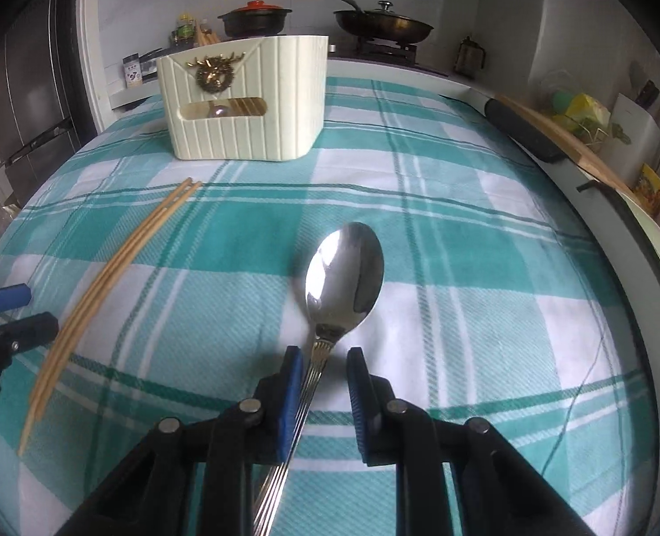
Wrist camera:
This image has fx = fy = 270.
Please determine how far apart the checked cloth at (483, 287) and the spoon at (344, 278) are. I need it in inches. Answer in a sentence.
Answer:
In the real scene, the checked cloth at (483, 287) and the spoon at (344, 278) are separated by 3.8 inches, point to point.
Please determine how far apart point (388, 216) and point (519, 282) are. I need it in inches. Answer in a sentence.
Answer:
In the real scene, point (388, 216) and point (519, 282) are separated by 4.5 inches, point to point.
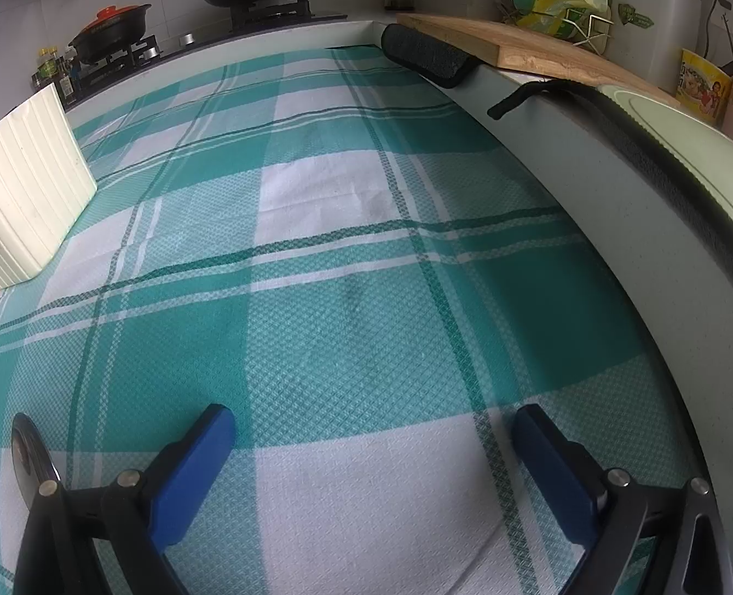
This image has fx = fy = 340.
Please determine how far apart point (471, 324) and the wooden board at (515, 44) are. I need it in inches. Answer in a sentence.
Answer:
In the real scene, point (471, 324) and the wooden board at (515, 44) are separated by 8.4 inches, point to point.
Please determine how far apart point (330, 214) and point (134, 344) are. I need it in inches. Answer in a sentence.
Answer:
In the real scene, point (330, 214) and point (134, 344) are separated by 4.7 inches, point to point.
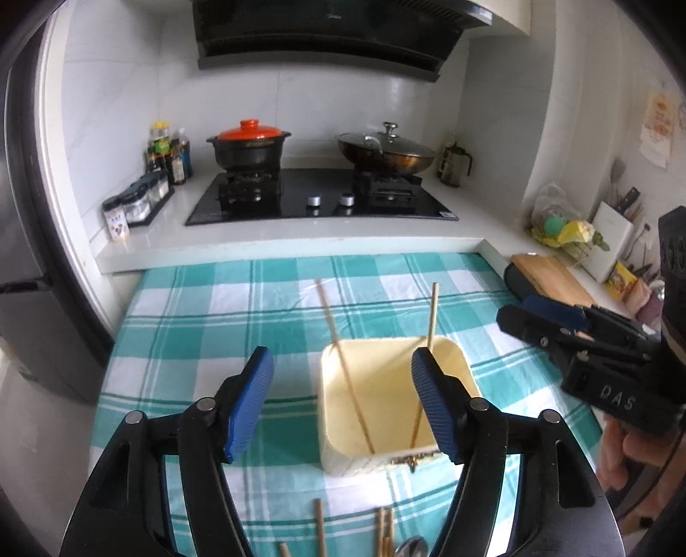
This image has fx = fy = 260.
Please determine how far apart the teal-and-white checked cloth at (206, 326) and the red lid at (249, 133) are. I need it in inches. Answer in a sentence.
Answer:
In the real scene, the teal-and-white checked cloth at (206, 326) and the red lid at (249, 133) are separated by 20.5 inches, point to point.
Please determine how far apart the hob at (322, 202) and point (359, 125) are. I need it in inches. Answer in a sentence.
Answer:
In the real scene, the hob at (322, 202) and point (359, 125) are separated by 19.3 inches, point to point.
